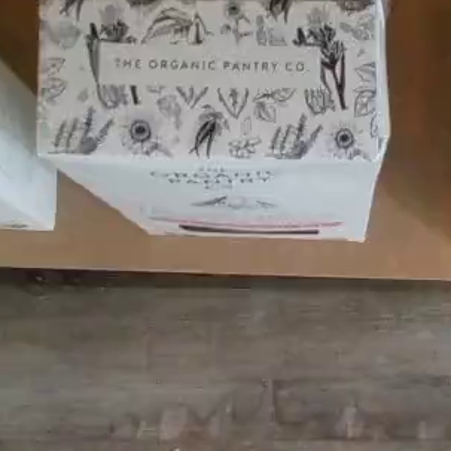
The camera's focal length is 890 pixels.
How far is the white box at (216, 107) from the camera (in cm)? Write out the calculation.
Physical size ~ 12.2 cm
Edges: (38, 102), (388, 113)
Size in pixels = sqrt((388 - 38)**2 + (113 - 102)**2) = 350 px
Depth = focal length * physical size / size in pixels = 890 * 12.2 / 350 = 31.0 cm
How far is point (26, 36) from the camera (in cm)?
50.5
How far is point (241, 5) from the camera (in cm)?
31.3
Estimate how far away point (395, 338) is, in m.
0.562
